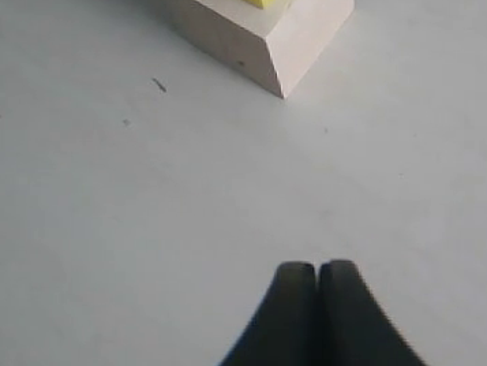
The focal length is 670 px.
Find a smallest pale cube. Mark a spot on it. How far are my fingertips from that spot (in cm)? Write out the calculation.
Where the fingertips would meet: pixel (318, 314), depth ~ 12.0 cm
Smallest pale cube: pixel (273, 43), depth ~ 36.6 cm
Forward = object depth - fingertip depth = 36.6 - 12.0 = 24.6 cm
Right of the fingertips ~ -2.1 cm
Down from the fingertips ~ -7.9 cm
Total distance = sqrt(forward**2 + right**2 + down**2) = sqrt(24.6**2 + (-2.1)**2 + (-7.9)**2) = 25.9 cm
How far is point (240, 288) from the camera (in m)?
0.386
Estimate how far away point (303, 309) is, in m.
0.097
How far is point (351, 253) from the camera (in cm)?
38.7
